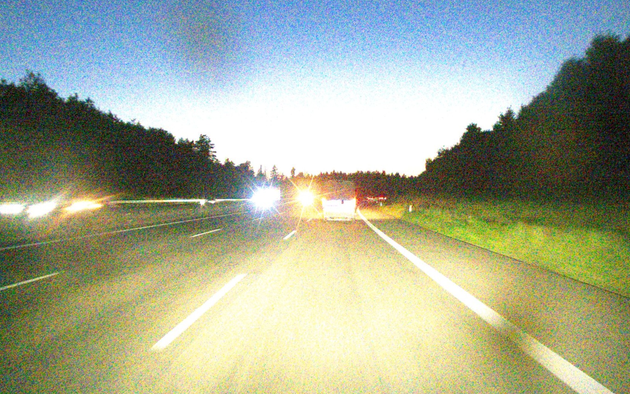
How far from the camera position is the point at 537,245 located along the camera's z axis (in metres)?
17.9

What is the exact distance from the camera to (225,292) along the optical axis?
420 inches

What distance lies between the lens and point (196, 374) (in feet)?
18.8

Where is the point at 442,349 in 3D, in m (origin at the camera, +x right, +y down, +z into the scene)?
(1.33, 1.51, 6.76)

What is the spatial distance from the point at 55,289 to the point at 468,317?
6.73 meters

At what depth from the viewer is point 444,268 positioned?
14.7 metres

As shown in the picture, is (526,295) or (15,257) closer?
(526,295)

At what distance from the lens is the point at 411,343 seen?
706 centimetres

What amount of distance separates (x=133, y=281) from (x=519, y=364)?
25.3 ft

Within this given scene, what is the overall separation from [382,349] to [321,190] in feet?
103

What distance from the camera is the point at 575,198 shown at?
24.3 metres

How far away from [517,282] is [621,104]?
29.6 metres

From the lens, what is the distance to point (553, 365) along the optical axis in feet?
20.2

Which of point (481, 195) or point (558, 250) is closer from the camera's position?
point (558, 250)

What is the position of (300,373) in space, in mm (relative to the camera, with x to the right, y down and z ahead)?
(-133, 1543, 6033)

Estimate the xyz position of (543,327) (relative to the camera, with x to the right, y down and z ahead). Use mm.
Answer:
(2824, 1533, 7991)

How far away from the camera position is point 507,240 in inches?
796

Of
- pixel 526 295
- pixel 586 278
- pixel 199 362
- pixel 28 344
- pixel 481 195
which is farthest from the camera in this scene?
pixel 481 195

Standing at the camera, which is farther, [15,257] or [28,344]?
[15,257]

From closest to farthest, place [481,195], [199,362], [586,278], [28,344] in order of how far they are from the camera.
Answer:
[199,362], [28,344], [586,278], [481,195]

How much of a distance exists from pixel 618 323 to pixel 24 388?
22.3ft

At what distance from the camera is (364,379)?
557 centimetres

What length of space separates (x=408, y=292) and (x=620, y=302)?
10.9 ft
